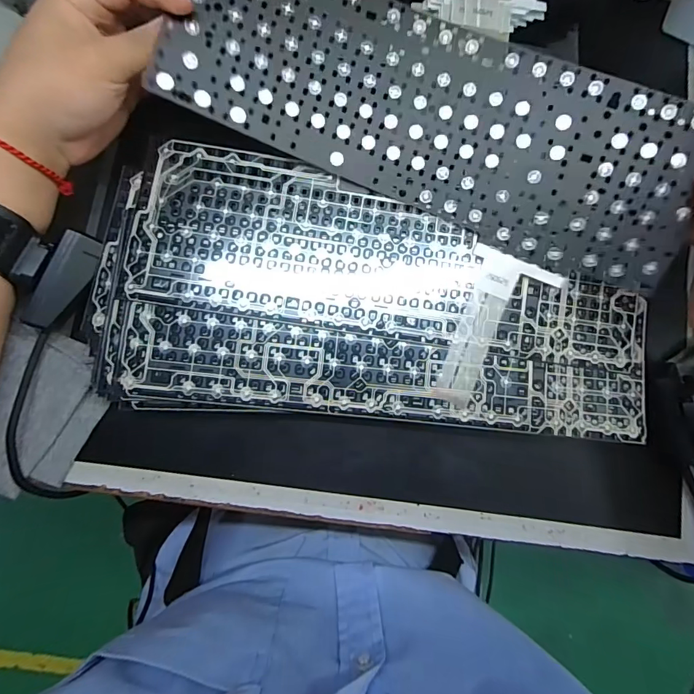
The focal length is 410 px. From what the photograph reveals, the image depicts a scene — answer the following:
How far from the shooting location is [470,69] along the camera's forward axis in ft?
0.852

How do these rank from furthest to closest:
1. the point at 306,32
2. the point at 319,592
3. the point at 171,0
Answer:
the point at 319,592
the point at 306,32
the point at 171,0

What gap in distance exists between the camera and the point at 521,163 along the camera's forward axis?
10.56 inches

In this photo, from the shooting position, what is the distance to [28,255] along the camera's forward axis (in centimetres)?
26.8

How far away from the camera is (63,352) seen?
0.972ft

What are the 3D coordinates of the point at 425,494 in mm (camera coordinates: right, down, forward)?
(59, 109, 315)

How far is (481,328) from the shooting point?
11.47 inches

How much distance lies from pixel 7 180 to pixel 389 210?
0.242 m

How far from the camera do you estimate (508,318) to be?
11.48 inches

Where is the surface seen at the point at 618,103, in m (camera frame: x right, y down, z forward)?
(0.175, -0.158, 0.245)

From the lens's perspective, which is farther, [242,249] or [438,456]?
[438,456]

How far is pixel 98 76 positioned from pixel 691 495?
510 millimetres

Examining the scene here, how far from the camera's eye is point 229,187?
286 mm

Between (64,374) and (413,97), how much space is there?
31.0 centimetres

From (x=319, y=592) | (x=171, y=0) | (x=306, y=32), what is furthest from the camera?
(x=319, y=592)

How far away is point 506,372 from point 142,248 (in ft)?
0.886

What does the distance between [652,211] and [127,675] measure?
0.402m

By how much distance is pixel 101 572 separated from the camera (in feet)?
2.127

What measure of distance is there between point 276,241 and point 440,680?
0.963ft

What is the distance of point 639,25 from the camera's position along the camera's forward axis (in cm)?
35.1

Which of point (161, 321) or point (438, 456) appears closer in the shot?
point (161, 321)

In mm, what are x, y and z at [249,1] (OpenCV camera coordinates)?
(-63, -225, 248)
